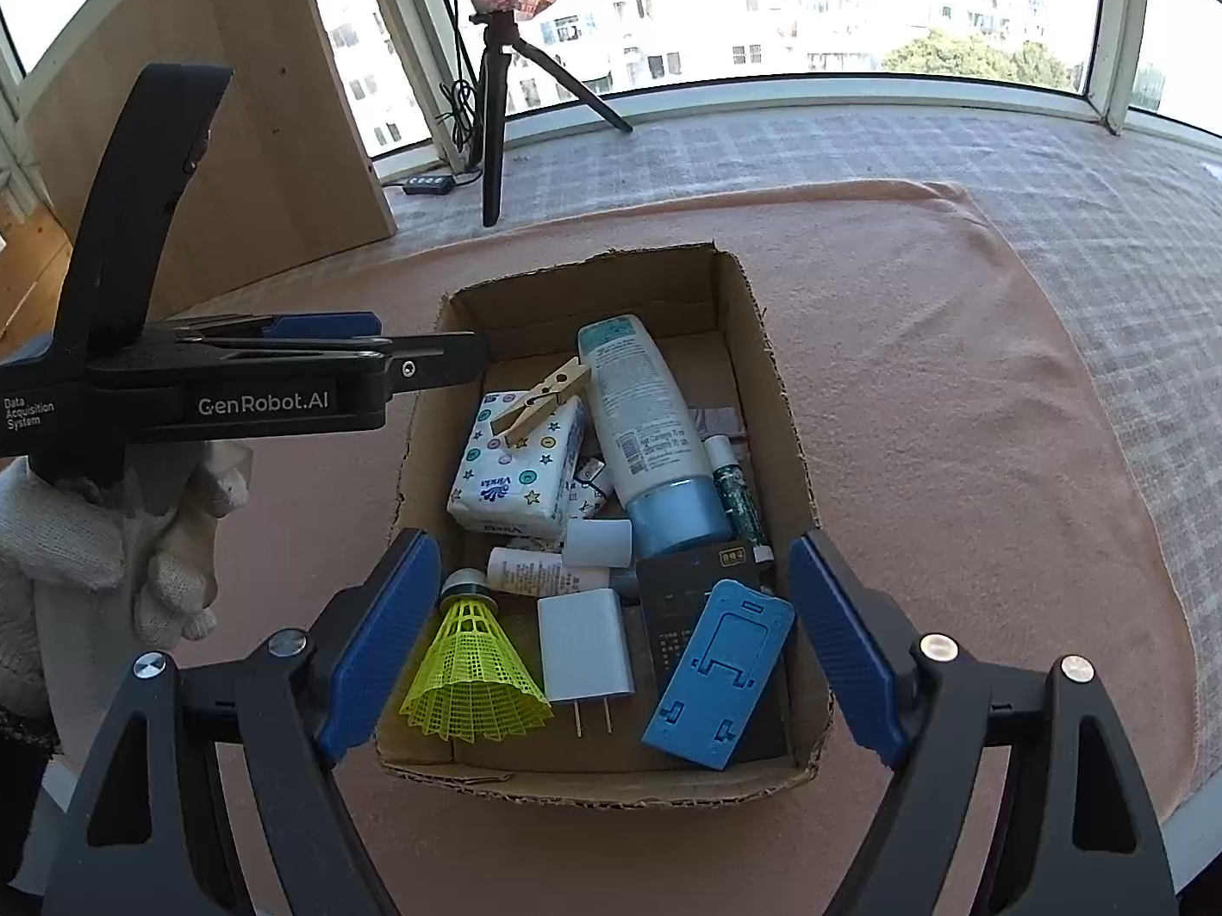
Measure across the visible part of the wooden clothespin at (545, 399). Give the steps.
Physical span ≈ 5.7 cm
Edges: (499, 435), (588, 366)
Span in pixels = sqrt((588 - 499)^2 + (435 - 366)^2) = 113 px
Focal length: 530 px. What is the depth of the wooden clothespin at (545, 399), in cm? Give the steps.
Depth = focal length * physical span / span in pixels = 530 * 5.7 / 113 = 26.7 cm
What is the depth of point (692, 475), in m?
0.239
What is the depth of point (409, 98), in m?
0.521
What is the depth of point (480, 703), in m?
0.197
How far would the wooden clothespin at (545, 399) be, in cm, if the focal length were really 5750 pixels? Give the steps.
Depth = focal length * physical span / span in pixels = 5750 * 5.7 / 113 = 290.0 cm
